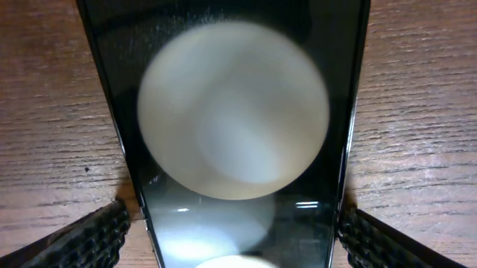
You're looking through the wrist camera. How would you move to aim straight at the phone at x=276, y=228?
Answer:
Right by 0.6 inches / down by 0.2 inches
